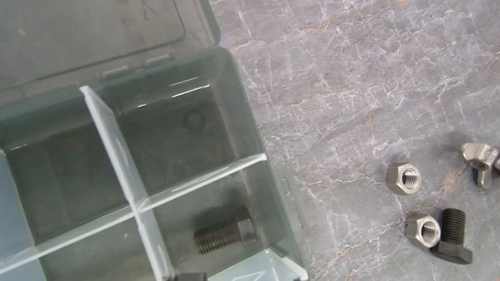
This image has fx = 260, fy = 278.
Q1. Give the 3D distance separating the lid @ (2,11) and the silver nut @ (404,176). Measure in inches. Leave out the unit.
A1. 12.9

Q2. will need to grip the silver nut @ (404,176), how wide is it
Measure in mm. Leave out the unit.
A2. 28

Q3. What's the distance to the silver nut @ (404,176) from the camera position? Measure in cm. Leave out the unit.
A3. 22.5

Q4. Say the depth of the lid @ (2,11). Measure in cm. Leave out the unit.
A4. 16.9

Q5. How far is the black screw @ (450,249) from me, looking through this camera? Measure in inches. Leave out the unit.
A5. 8.2

